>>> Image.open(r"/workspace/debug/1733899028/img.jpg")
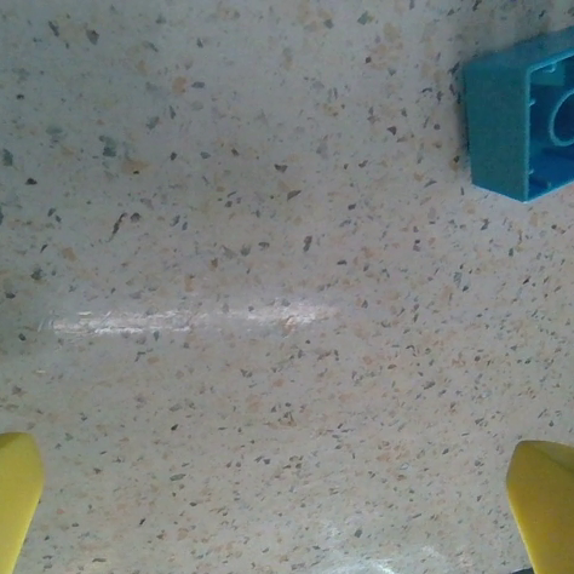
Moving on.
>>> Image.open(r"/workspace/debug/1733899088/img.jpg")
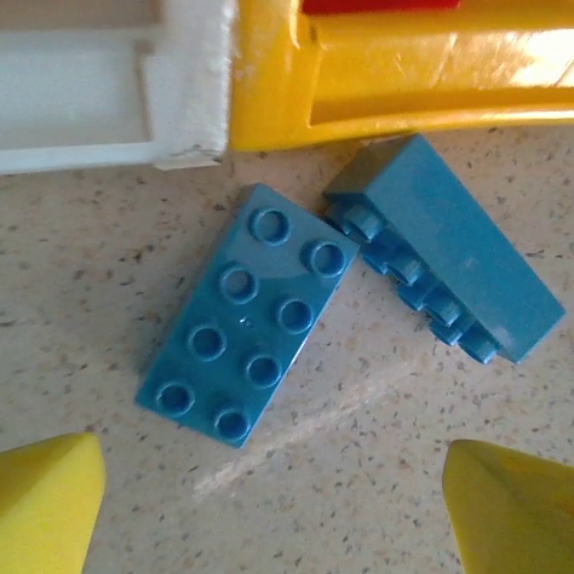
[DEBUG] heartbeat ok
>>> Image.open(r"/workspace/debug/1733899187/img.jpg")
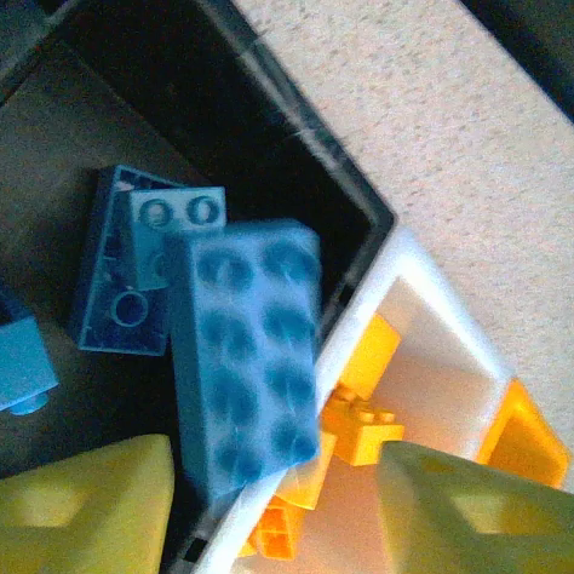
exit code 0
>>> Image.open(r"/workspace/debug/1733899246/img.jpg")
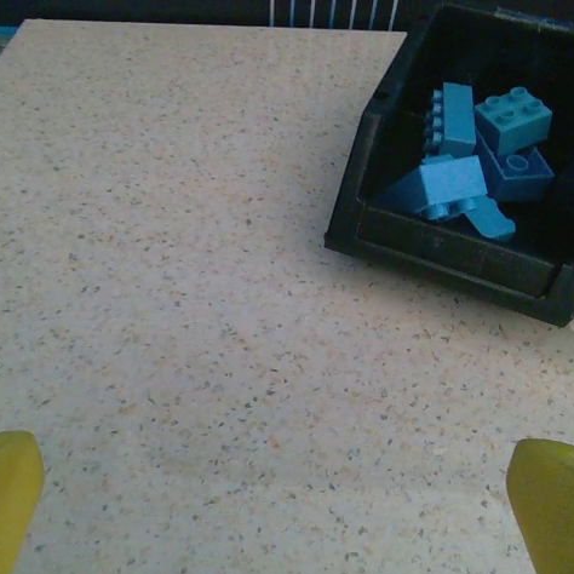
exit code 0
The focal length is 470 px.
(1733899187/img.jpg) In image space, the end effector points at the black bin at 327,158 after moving up.
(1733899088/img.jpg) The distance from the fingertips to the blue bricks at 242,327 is 1.4 in.
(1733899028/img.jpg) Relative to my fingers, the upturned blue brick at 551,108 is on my right.
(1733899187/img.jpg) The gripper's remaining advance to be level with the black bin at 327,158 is 3.0 in.
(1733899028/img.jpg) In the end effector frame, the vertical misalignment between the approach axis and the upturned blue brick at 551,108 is 2.4 in up.
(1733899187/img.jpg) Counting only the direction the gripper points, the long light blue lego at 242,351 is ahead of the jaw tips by 0.9 in.
